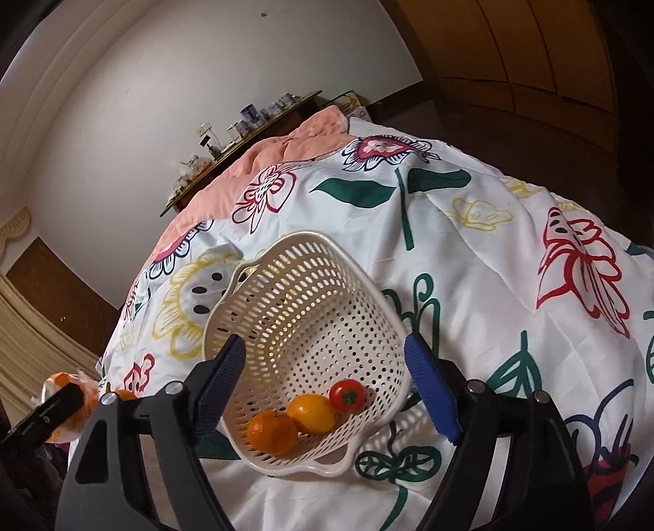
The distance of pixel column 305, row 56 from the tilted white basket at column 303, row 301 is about 288.1 centimeters.
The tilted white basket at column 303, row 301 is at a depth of 24.2 centimeters.
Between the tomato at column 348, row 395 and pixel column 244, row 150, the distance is 247.3 centimeters.
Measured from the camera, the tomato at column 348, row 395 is 17.4 centimeters away.
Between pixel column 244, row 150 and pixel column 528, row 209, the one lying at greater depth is pixel column 244, row 150.
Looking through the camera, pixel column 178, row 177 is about 237.9 centimeters away.
